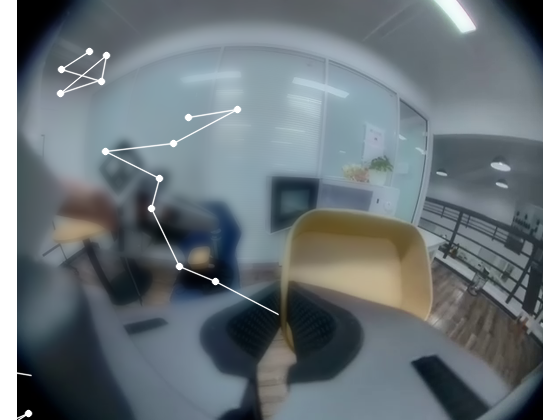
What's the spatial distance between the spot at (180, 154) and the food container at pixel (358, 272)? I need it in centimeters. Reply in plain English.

The direct distance between the spot at (180, 154) and the food container at pixel (358, 272) works out to 148.8 cm.

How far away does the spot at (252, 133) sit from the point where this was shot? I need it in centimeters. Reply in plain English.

The depth of the spot at (252, 133) is 110.5 cm.

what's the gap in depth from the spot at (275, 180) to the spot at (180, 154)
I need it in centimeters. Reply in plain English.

With the spot at (275, 180) set to zero depth, the spot at (180, 154) sits at 53.8 cm.

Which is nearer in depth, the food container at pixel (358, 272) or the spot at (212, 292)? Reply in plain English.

In this photo, of the food container at pixel (358, 272) and the spot at (212, 292), the one closer to the camera is the food container at pixel (358, 272).

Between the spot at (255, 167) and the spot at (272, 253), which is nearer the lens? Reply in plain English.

Comparing the spot at (272, 253) with the spot at (255, 167), the nearer to the camera is the spot at (255, 167).

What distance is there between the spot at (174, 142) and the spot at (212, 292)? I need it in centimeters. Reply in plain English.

In the real scene, the spot at (174, 142) and the spot at (212, 292) are separated by 130.2 cm, point to point.

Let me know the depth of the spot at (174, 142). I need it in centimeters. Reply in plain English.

The depth of the spot at (174, 142) is 100.5 cm.

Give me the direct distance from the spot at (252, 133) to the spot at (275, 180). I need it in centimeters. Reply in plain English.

Measured in 3D, the distance from the spot at (252, 133) to the spot at (275, 180) is 86.8 cm.

